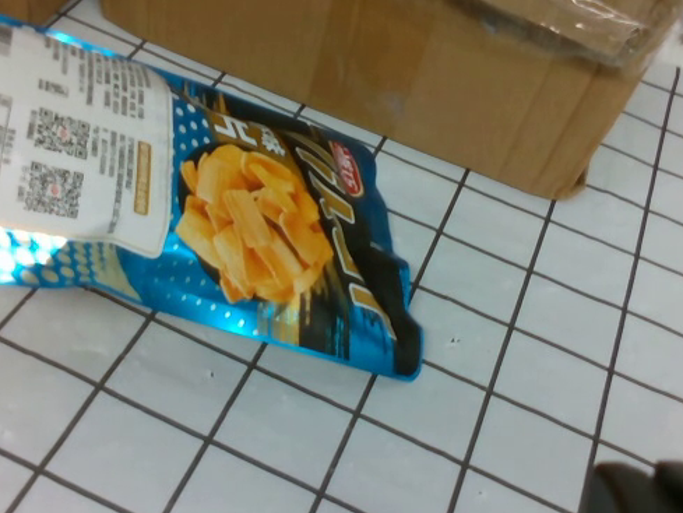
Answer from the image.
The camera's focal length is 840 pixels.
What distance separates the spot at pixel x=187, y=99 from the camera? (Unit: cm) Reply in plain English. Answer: About 35.8 centimetres from the camera.
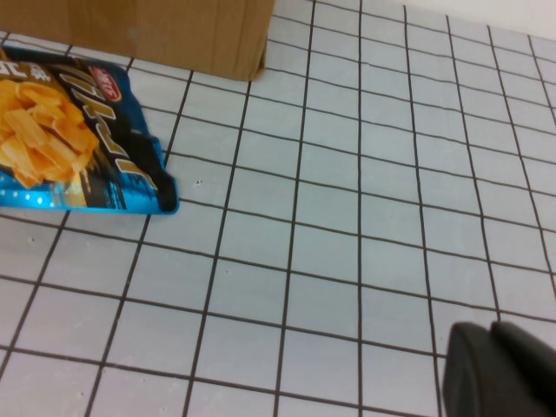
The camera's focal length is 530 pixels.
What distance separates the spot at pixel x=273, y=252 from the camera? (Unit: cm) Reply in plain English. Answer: About 35.1 centimetres from the camera.
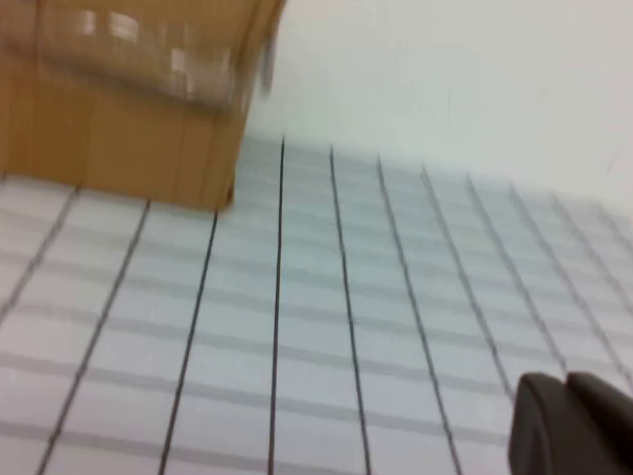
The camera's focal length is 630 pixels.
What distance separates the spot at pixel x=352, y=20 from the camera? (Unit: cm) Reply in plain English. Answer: About 56.5 centimetres from the camera.
